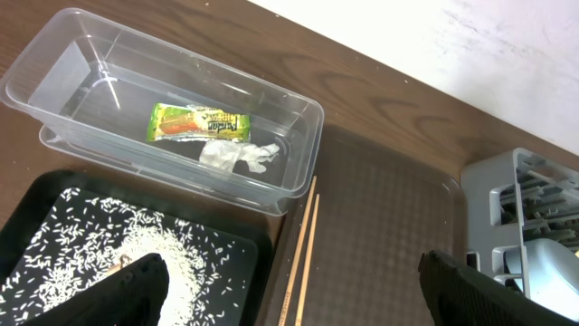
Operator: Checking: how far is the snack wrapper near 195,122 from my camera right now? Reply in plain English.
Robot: Looking through the camera, the snack wrapper near 195,122 is about 41.0 centimetres away.
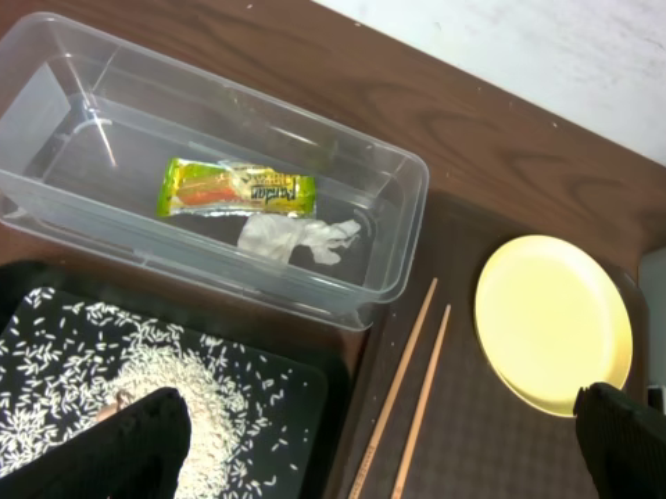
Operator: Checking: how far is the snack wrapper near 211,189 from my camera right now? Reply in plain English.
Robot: Looking through the camera, the snack wrapper near 211,189 is about 40.2 centimetres away.
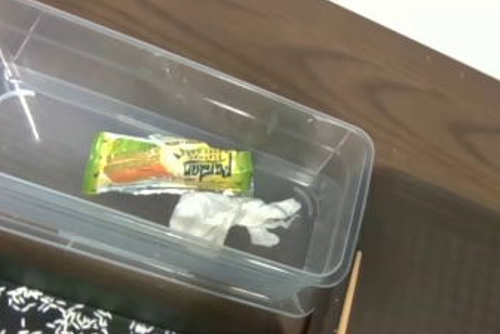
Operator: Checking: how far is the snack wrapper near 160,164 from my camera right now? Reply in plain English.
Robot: Looking through the camera, the snack wrapper near 160,164 is about 40.9 centimetres away.
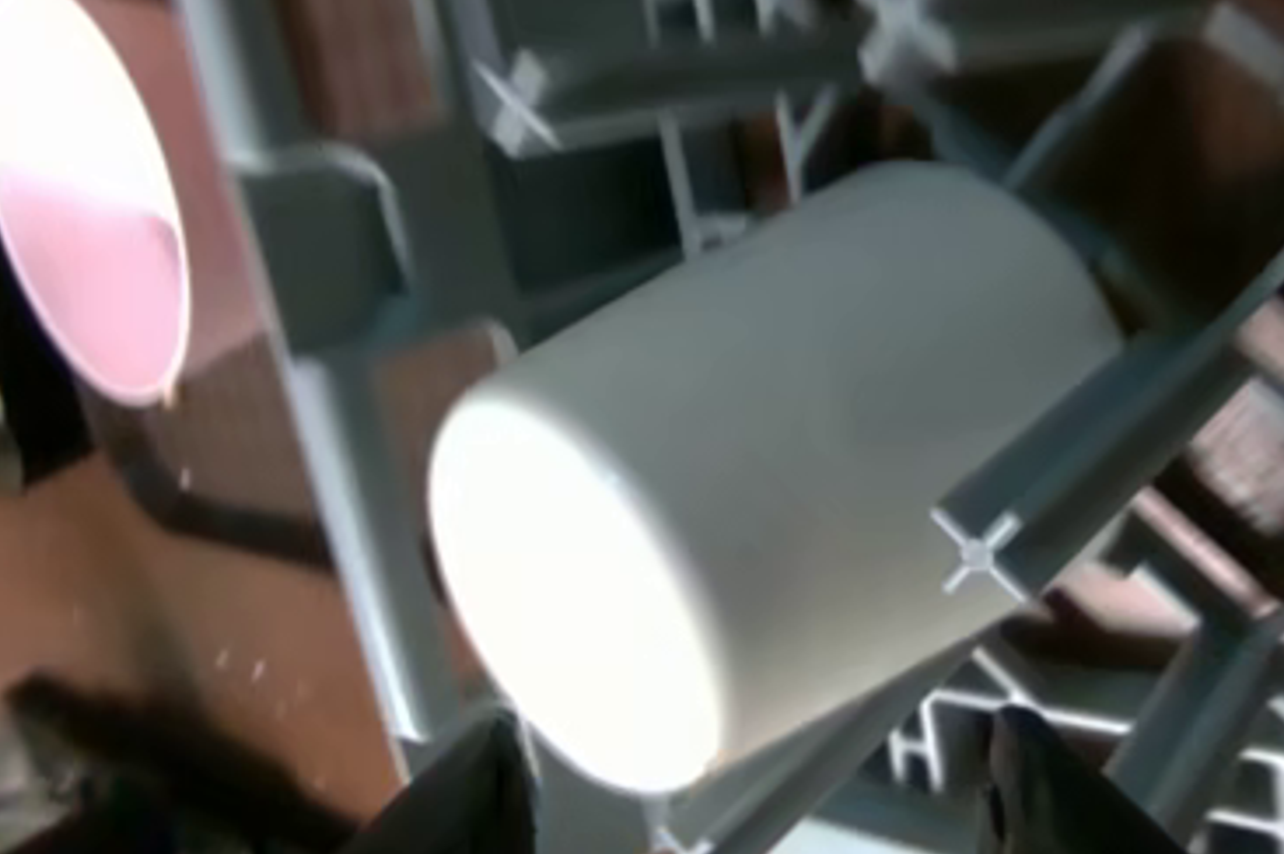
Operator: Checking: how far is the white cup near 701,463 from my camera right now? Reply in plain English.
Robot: Looking through the camera, the white cup near 701,463 is about 13.1 centimetres away.
